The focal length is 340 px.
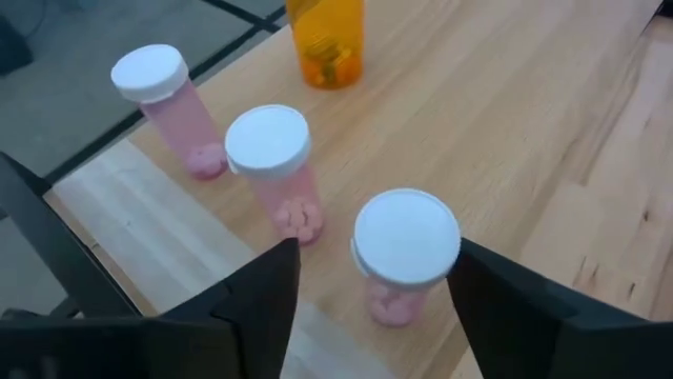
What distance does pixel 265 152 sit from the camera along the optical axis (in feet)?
0.336

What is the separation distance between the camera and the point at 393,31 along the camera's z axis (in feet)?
0.757

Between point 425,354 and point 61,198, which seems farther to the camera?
point 61,198

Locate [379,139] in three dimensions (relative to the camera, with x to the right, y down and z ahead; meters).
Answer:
(0.021, -0.028, 0.182)

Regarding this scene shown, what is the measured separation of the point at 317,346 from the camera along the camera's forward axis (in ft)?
0.423

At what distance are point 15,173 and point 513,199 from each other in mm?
223

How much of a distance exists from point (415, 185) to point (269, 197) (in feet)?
0.251

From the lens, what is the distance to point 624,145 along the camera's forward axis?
34.3cm

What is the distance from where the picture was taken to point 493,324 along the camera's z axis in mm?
78

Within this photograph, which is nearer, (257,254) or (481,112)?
(257,254)

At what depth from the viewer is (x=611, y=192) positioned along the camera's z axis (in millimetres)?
317

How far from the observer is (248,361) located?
0.065 meters

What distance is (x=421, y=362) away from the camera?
0.411 ft

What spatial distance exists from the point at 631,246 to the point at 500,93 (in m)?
0.212

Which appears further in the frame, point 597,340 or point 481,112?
point 481,112

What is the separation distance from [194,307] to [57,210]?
161mm

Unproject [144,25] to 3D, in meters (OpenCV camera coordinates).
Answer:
(-1.212, -1.035, 2.090)

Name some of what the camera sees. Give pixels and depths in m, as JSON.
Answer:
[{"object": "orange bottle", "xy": [328, 42], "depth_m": 0.180}, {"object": "shelf", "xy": [504, 125], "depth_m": 0.181}]
